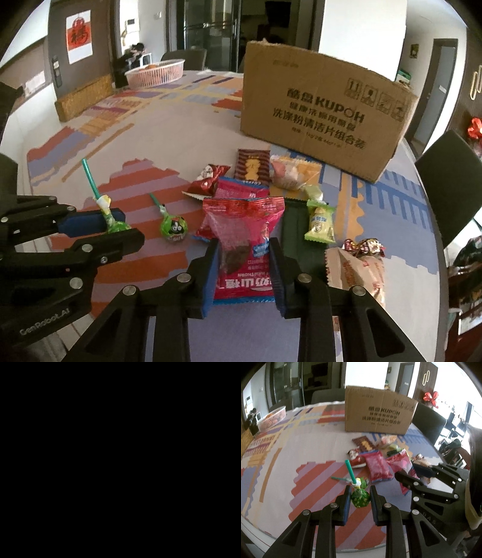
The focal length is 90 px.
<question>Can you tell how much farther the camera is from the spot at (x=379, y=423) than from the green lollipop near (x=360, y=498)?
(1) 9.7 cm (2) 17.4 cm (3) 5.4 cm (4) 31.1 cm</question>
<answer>(2) 17.4 cm</answer>
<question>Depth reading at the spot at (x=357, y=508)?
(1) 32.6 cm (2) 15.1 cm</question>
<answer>(2) 15.1 cm</answer>
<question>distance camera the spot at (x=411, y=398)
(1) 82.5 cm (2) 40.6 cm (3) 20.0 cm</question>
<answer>(3) 20.0 cm</answer>
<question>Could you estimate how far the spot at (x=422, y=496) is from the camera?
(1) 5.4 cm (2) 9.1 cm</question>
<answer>(2) 9.1 cm</answer>
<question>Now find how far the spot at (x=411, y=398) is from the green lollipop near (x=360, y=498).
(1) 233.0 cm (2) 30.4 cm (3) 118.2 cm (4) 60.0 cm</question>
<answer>(2) 30.4 cm</answer>
